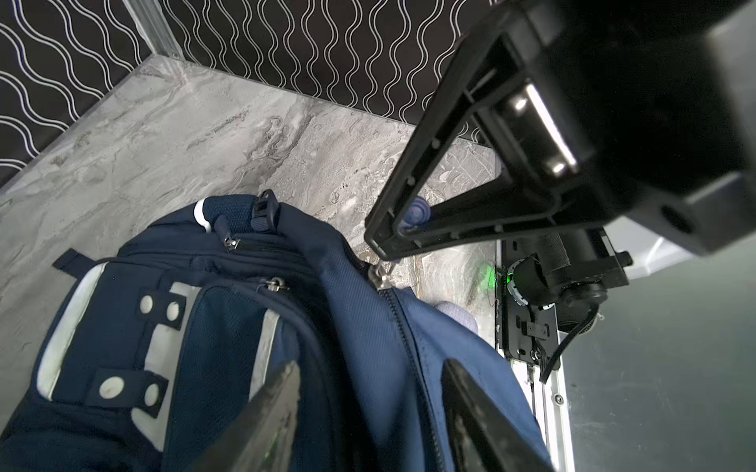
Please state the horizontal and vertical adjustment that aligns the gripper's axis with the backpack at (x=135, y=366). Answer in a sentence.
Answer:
It's 20.9 centimetres to the left and 11.6 centimetres down.
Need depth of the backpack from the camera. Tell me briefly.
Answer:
23.0 centimetres from the camera.
